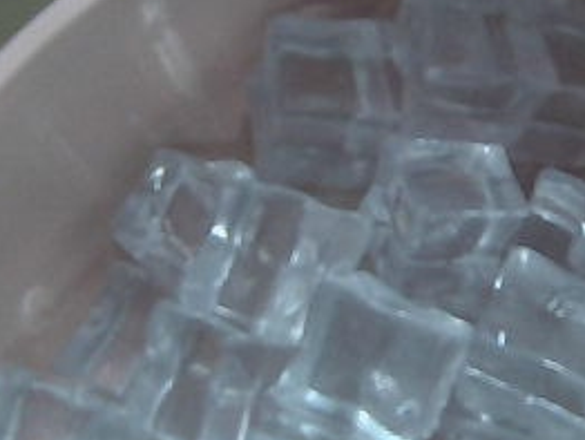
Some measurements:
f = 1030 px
Prompt: depth from camera for the spot at pixel (315,318)
Give it in cm. Digits only.
Response: 17.5

Prompt: How far off is the spot at pixel (70,298) from the spot at pixel (208,188) in cm? Digits only.
Response: 3.3

Prompt: For this image, determine the depth of the spot at pixel (208,188). Give it in cm. Digits only.
Response: 18.4

Prompt: please estimate depth for the spot at pixel (525,123)
Give it in cm. Digits only.
Response: 17.1

Prompt: Can you tell how far the spot at pixel (443,128) is from the camera in cm? Digits only.
Response: 17.3

Prompt: So how far away from us is the spot at pixel (152,403) in this picture in cm? Digits only.
Response: 18.3

Prompt: I'm wondering how far the spot at pixel (152,403) is from the spot at pixel (315,318). Give it in cm. Digits only.
Response: 3.2

Prompt: Distance between the spot at pixel (443,128) and the spot at pixel (440,215) please
Give it in cm. Digits only.
Response: 1.5

